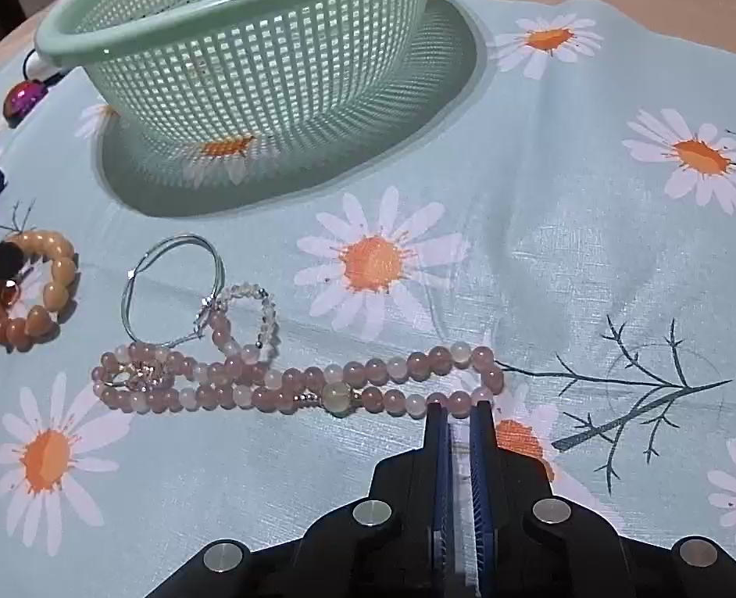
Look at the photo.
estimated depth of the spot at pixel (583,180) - 15 centimeters
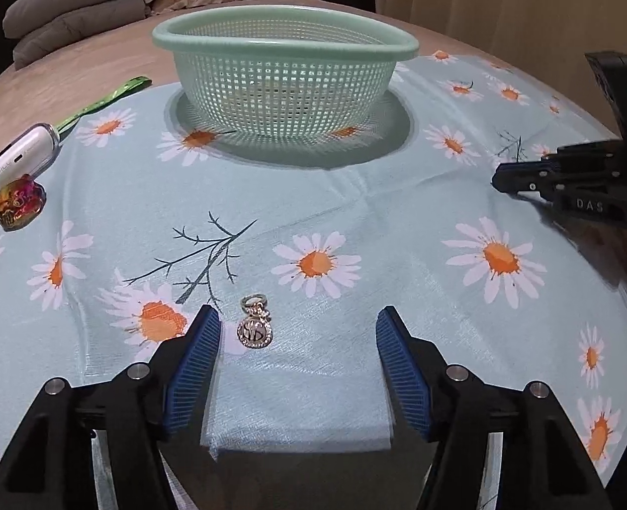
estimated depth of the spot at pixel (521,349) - 12 centimeters
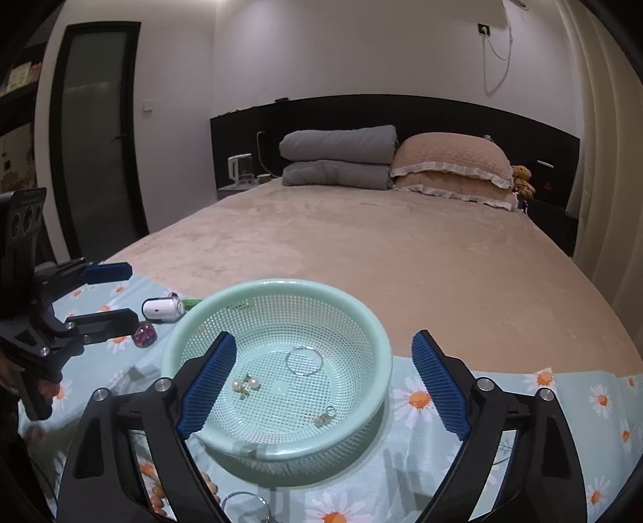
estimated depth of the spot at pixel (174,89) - 140 centimeters
